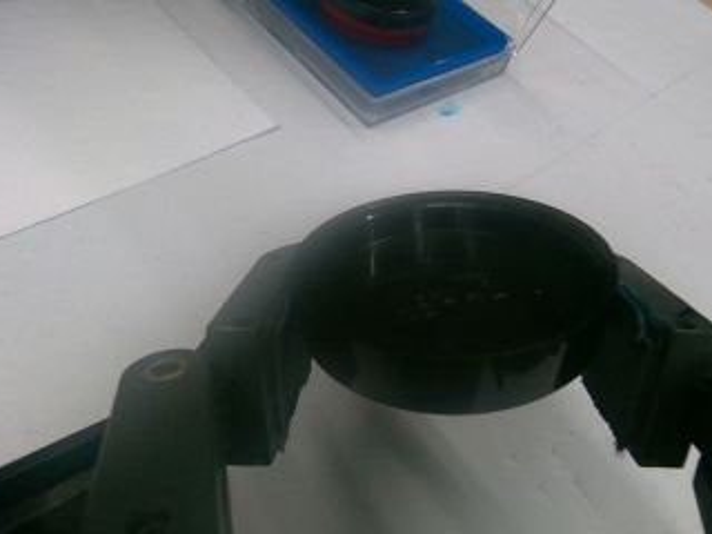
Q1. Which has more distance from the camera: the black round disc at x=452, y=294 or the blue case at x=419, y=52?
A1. the blue case

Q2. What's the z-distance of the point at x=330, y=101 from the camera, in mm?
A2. 197 millimetres

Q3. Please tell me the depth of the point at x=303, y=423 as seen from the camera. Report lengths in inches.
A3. 4.9 inches

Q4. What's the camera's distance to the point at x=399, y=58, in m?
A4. 0.196 metres

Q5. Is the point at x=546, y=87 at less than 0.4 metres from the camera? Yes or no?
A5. yes

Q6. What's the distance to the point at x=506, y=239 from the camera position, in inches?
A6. 3.5 inches

